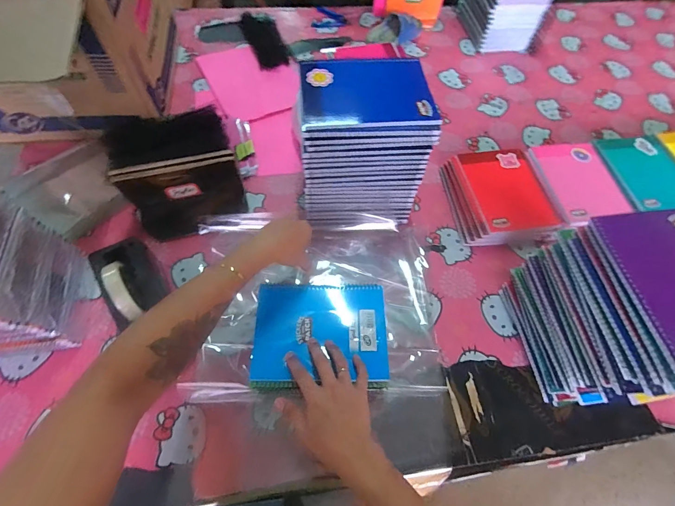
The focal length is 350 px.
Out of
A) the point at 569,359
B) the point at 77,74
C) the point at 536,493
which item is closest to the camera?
the point at 569,359

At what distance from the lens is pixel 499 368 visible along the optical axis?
57.6cm

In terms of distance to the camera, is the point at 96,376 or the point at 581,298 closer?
the point at 96,376

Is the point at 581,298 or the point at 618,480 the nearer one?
the point at 581,298

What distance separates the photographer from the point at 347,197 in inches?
24.66

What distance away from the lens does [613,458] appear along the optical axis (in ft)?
4.29

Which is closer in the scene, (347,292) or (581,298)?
(581,298)

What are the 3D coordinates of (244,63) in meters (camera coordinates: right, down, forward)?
(-0.253, -0.513, 0.945)

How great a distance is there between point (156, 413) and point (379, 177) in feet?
1.65

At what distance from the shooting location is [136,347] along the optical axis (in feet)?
1.09

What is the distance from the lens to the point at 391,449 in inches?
20.55

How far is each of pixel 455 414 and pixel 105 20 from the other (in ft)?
2.82

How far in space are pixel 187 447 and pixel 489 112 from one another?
0.97 metres

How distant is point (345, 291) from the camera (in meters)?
0.56

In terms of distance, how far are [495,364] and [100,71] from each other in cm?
87.0

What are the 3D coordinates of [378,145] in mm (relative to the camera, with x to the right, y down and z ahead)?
(62, -162, 525)

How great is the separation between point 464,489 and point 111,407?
55.36 inches

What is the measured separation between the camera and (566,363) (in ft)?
1.59

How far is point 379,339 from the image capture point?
1.720 feet

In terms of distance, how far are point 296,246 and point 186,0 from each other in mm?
2070

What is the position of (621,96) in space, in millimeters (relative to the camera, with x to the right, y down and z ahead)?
(774, -427, 950)

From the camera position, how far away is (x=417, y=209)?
723 mm

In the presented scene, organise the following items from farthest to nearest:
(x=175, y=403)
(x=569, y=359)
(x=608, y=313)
1. (x=175, y=403)
2. (x=569, y=359)
3. (x=608, y=313)
